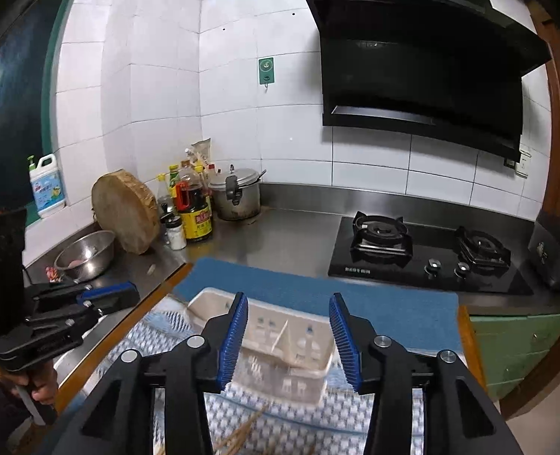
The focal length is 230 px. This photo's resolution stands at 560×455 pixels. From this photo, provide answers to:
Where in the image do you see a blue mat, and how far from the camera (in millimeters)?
[325, 289], 492 millimeters

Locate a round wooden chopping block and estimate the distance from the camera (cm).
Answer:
(125, 211), 65.4 cm

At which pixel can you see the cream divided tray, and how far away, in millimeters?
(287,342), 283 millimeters

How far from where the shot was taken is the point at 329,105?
790 millimetres

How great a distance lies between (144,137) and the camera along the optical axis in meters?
0.740

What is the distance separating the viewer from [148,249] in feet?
2.516

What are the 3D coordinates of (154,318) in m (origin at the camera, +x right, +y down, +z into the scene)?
(-0.284, 0.199, 0.431)

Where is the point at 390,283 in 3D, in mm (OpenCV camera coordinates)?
(291, 145, 547)

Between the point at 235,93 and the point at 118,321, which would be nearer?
the point at 118,321

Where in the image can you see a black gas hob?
[429, 256]

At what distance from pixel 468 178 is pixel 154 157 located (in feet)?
4.347

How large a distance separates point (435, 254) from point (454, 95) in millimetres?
614

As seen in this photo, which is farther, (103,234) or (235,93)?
(235,93)

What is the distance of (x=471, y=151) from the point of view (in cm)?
68.2

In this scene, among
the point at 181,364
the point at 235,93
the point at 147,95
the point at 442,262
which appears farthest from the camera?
the point at 235,93

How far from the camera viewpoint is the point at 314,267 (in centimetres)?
64.0

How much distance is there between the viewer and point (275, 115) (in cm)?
92.8

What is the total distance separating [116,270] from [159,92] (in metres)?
0.722

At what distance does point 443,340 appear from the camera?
0.325 meters

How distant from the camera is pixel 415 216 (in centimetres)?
86.7

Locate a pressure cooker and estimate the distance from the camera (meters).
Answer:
(237, 192), 0.808 meters

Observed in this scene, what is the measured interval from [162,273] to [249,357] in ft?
1.657
